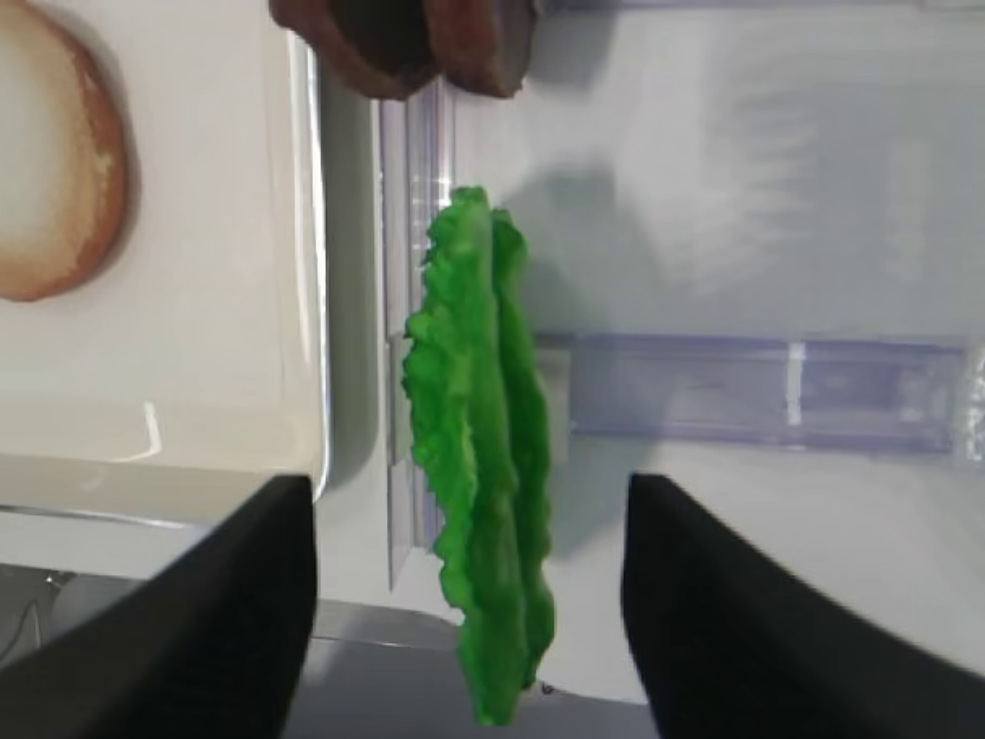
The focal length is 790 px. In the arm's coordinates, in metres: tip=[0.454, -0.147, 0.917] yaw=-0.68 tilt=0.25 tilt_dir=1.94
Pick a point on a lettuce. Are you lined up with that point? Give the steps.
Lettuce: at (483, 470)
Going straight down, the gripper lands at: (522, 415)
Error right in the picture: about -0.006 m
Error up in the picture: about -0.007 m
Picture right, in the arm's axes = (cos(yaw), sin(yaw)) = (cos(-0.68), sin(-0.68)) = (0.778, -0.629)
Picture up, in the arm's axes = (-sin(yaw), cos(yaw)) = (0.629, 0.778)
Move = error right * picture right + error up * picture up = -0.006 * (0.778, -0.629) + (-0.007) * (0.629, 0.778) = (-0.009, -0.002) m
New position = tip + move = (0.454, -0.147) + (-0.009, -0.002) = (0.445, -0.149) m
Length of the move = sqrt((-0.009)^2 + (-0.002)^2) = 0.009 m
Lined up (within 0.02 m)? 0.009 < 0.02, so yes
